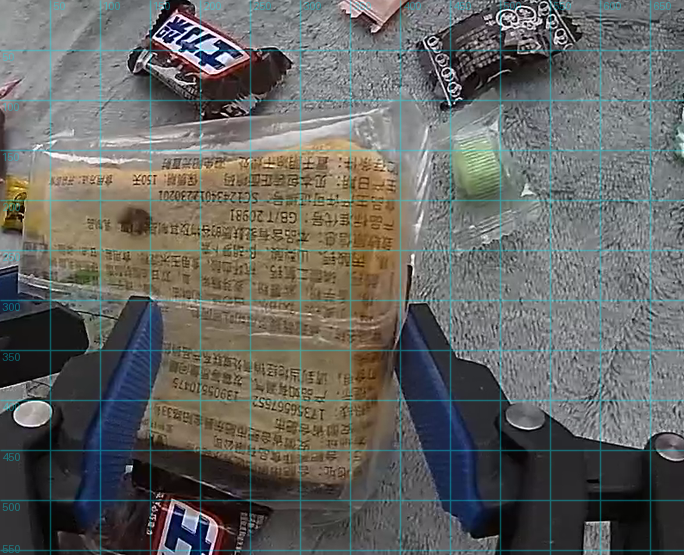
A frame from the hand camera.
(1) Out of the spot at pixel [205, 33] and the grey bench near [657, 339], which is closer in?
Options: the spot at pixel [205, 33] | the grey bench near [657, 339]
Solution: the grey bench near [657, 339]
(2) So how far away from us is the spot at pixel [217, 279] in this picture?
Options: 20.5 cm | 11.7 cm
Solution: 11.7 cm
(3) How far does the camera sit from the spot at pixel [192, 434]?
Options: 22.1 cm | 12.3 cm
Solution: 12.3 cm
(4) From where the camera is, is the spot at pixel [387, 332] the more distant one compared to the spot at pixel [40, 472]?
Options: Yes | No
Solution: Yes
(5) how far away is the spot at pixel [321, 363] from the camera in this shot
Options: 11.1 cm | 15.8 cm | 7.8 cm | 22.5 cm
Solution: 11.1 cm
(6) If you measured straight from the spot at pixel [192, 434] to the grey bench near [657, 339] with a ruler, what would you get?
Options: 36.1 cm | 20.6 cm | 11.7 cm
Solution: 11.7 cm
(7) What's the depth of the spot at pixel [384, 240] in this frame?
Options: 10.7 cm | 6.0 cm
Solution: 10.7 cm
